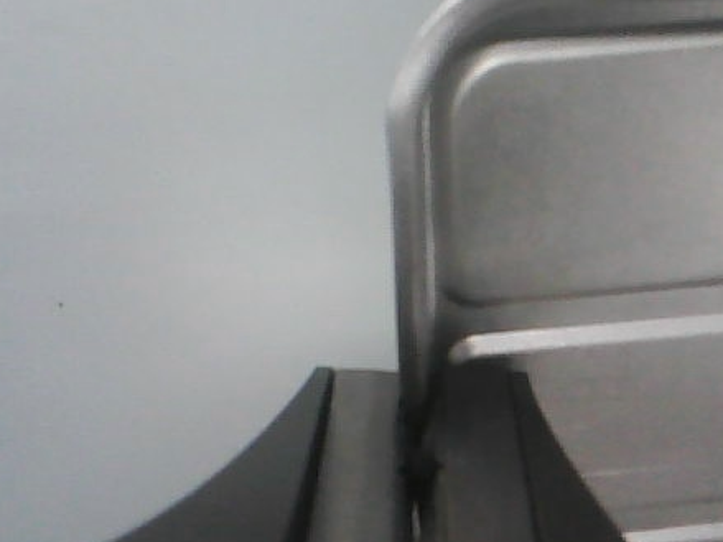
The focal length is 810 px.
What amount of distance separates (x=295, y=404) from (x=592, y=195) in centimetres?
5.4

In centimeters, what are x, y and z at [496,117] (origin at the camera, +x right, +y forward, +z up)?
(1.9, 11.4, 2.2)

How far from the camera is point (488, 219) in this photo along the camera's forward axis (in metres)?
0.120

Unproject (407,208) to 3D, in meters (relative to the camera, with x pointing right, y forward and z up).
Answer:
(0.006, 0.110, 0.009)

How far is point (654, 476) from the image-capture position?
0.139m

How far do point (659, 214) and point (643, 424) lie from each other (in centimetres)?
3.6

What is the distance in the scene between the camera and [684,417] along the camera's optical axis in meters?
0.135

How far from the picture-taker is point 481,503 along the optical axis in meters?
0.086

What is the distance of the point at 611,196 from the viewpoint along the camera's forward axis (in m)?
0.123

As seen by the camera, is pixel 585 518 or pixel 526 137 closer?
pixel 585 518

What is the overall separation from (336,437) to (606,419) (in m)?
0.053

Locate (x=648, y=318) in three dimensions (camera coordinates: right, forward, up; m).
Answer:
(0.046, 0.129, -0.008)

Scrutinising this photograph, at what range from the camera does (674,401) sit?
134 mm

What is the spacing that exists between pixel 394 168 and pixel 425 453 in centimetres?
3.7

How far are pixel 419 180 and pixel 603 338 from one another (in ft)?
0.141

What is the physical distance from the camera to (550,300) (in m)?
0.129

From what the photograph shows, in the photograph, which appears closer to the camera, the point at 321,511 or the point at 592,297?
the point at 321,511

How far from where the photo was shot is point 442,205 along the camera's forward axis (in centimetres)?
11.7

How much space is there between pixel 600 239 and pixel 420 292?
0.031 meters

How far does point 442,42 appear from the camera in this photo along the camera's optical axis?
10.7 cm
